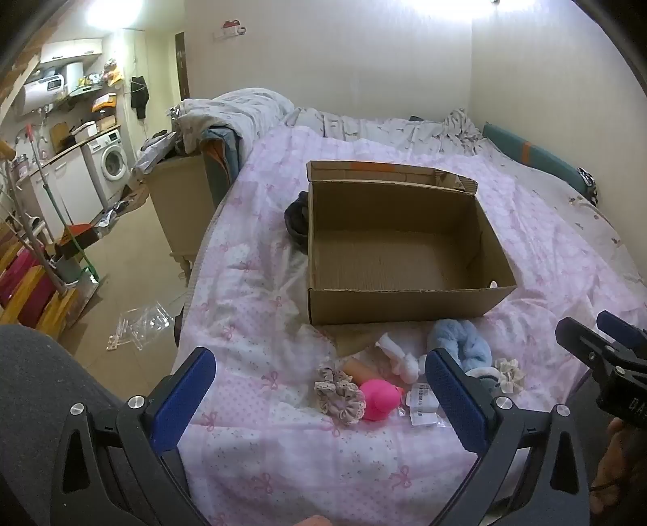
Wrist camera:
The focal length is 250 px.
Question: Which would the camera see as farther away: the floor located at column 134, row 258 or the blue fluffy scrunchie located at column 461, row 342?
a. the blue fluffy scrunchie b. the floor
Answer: b.

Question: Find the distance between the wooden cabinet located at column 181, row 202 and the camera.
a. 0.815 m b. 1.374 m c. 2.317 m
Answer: a.

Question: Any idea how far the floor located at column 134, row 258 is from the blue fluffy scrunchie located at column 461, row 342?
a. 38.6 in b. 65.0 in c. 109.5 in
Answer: b.

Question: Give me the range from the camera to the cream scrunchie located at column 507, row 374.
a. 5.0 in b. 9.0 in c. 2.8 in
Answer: b.

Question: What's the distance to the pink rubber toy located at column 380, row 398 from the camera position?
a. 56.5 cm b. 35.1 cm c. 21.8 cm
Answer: c.

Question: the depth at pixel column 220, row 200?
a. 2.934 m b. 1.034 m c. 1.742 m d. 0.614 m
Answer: d.

